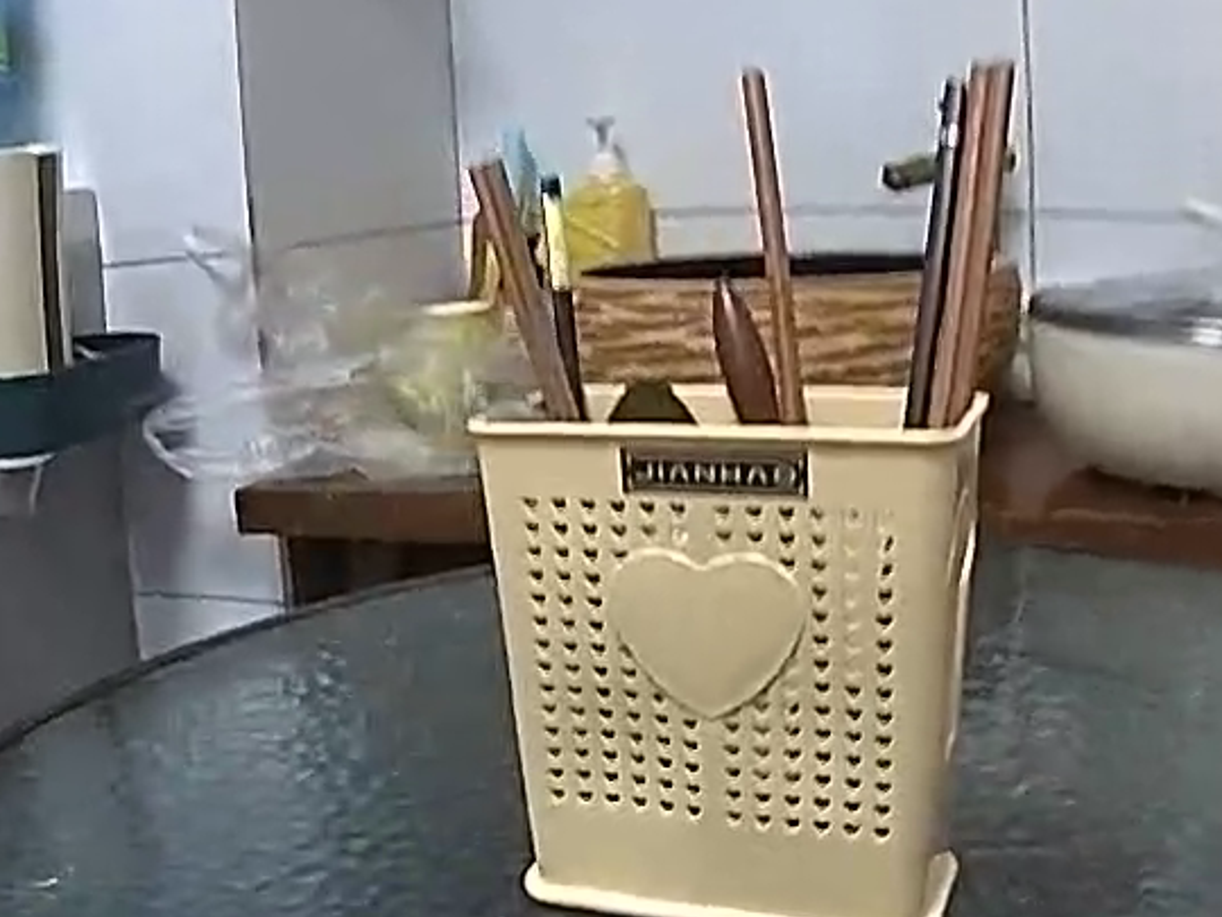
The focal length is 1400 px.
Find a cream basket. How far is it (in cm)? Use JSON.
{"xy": [734, 614], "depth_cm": 38.4}
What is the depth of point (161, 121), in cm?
108.5
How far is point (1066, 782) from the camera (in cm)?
50.1
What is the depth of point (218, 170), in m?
1.082
